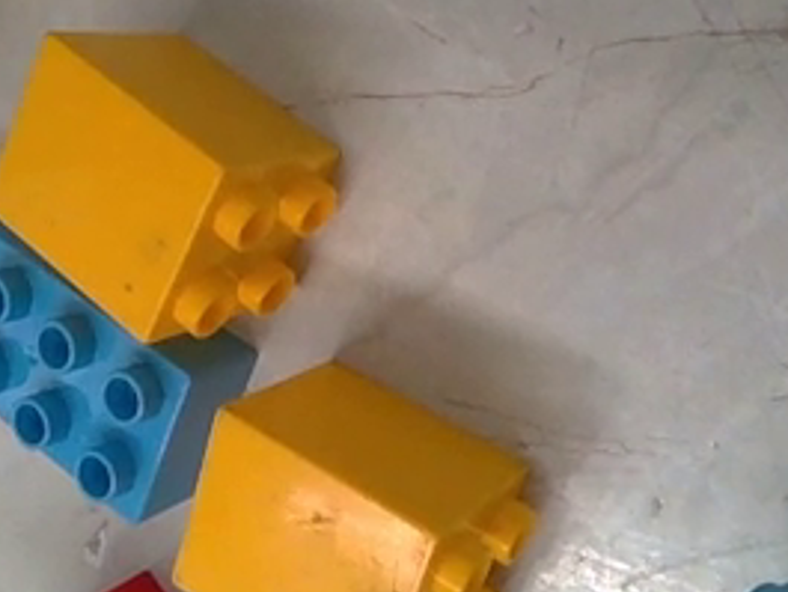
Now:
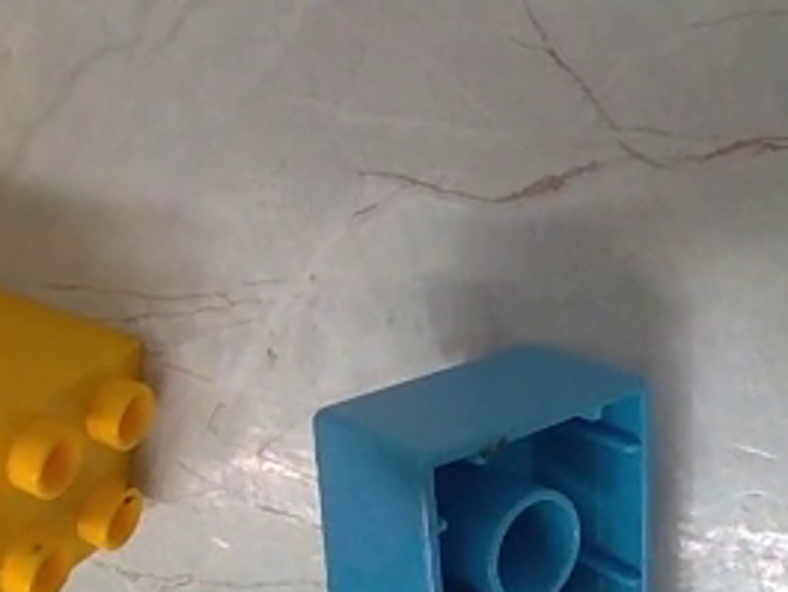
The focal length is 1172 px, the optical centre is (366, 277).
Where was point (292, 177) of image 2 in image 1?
[715, 354]
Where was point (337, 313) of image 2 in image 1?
[733, 481]
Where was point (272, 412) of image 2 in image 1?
[645, 553]
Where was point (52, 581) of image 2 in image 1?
out of view
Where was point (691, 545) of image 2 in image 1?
out of view
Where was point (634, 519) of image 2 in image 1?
out of view
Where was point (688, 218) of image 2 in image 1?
out of view
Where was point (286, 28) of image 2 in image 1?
[740, 226]
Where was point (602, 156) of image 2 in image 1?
out of view
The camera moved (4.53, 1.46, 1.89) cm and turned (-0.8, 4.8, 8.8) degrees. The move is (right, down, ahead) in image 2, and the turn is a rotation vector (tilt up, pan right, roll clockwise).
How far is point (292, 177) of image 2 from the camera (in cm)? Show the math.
Match in image 1: (715, 354)
Lens distortion: small
With the camera's turn undone = (715, 354) rotated by (0.8, -4.8, -8.8) degrees = (617, 290)
Disparity in x = 617 - 292 = 325 px
Pixels from centre = 617 - 366 = 251 px
Depth = (focal length * move right - pixels from centre * move ahead) / disparity = (1172 * 4.53 - 251 * 1.89) / 325 = (5309.16 - 474.39) / 325 = 4834.77 / 325 = 14.9 cm
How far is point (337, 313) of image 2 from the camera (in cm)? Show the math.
Match in image 1: (733, 481)
Lens distortion: small
With the camera's turn undone = (733, 481) rotated by (0.8, -4.8, -8.8) degrees = (652, 410)
Disparity in x = 652 - 337 = 315 px
Pixels from centre = 652 - 366 = 286 px
Depth = (focal length * move right - pixels from centre * move ahead) / disparity = (1172 * 4.53 - 286 * 1.89) / 315 = (5309.16 - 540.54) / 315 = 4768.62 / 315 = 15.1 cm
